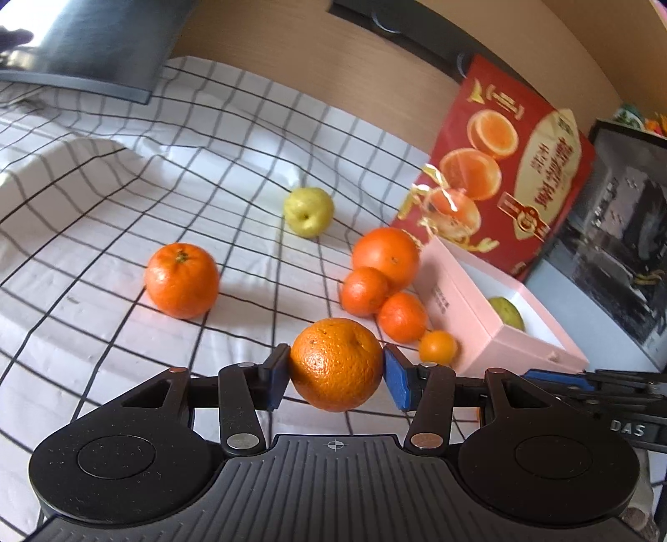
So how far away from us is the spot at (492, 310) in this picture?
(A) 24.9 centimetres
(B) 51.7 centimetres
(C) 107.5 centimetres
A

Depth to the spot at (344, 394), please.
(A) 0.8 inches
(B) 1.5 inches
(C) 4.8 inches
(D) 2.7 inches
C

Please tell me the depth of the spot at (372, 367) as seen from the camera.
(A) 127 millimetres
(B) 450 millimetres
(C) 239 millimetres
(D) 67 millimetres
A

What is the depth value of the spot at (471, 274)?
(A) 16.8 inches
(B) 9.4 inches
A

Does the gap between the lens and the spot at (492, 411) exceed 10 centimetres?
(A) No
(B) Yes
A

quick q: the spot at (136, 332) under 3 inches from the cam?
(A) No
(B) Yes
A

